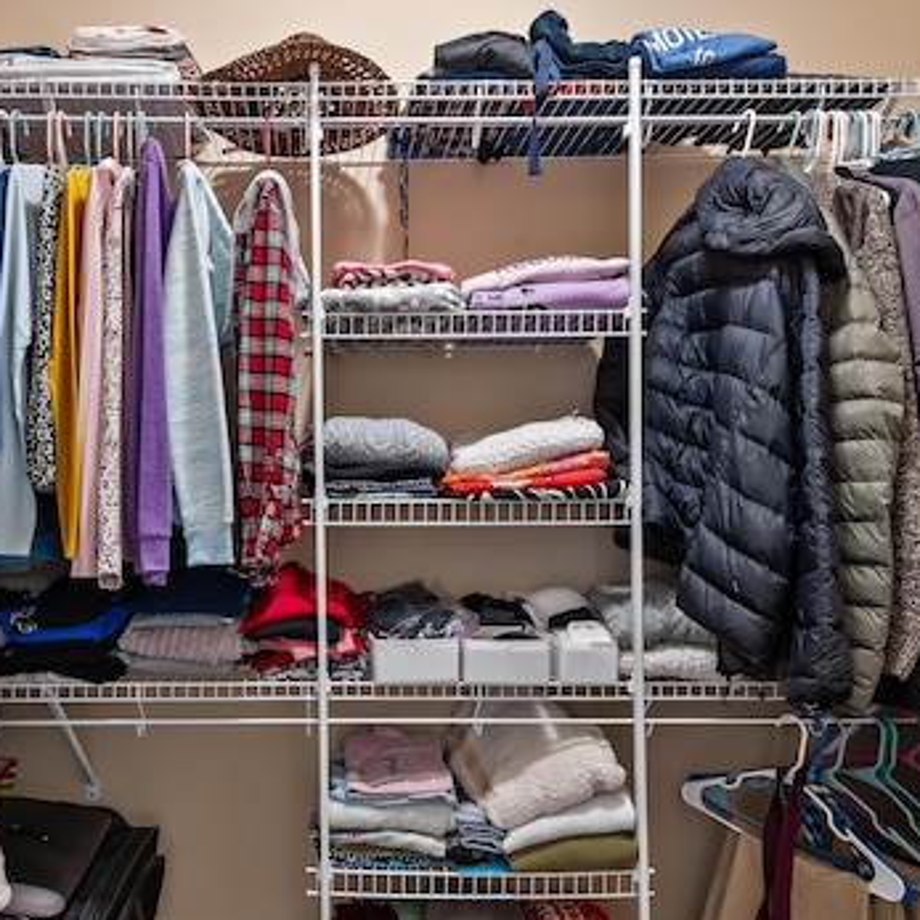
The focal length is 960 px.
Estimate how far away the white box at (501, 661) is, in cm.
180.8
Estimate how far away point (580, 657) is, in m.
1.80
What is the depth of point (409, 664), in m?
1.81
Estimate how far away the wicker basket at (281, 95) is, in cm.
184.9
